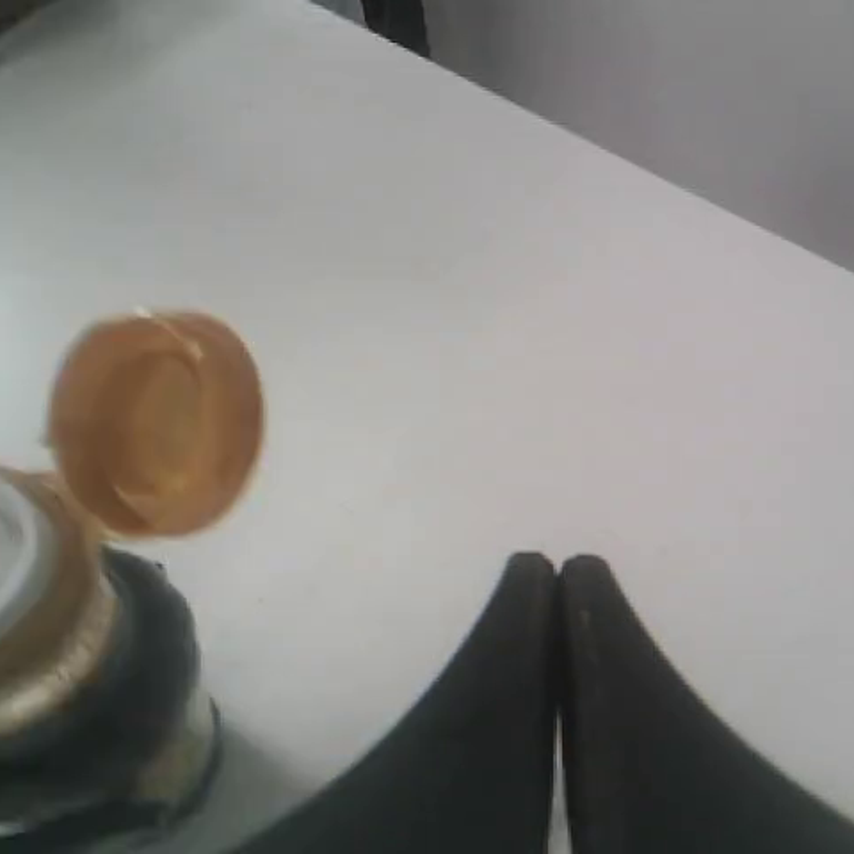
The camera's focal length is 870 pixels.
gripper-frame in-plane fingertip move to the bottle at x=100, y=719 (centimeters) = 10.6 to the left and 7.6 down
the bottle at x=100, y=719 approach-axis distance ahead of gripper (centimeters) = 7.1
